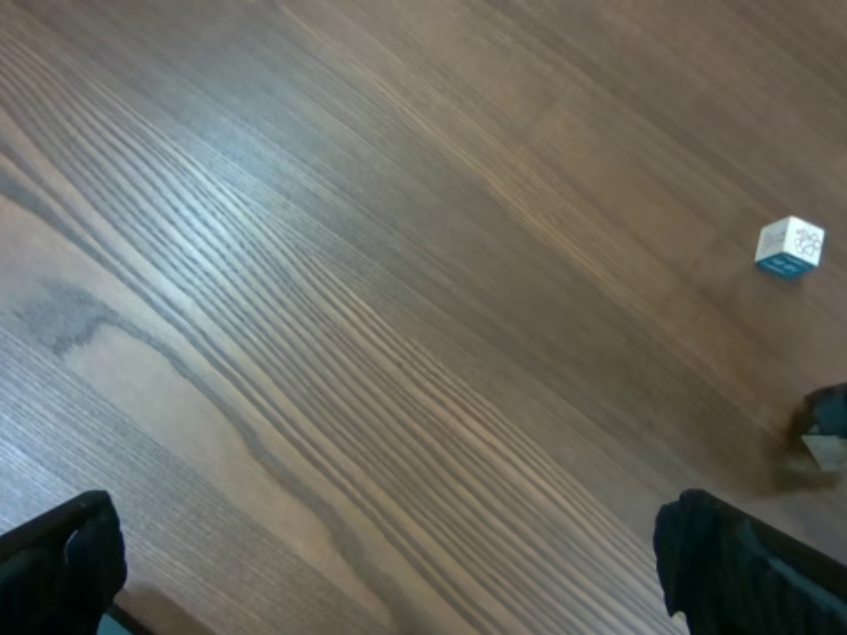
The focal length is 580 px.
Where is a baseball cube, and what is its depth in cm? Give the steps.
Location: (791, 240)
Endpoints: (783, 277), (795, 217)
Span in pixels = sqrt((795 - 783)**2 + (277 - 217)**2) = 61 px
True span ~ 4.7 cm
Distance from the camera = focal length * true span / span in pixels = 580 * 4.7 / 61 = 44.7 cm
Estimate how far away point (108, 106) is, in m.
0.383
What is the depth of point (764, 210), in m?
0.452
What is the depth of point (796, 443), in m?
0.421
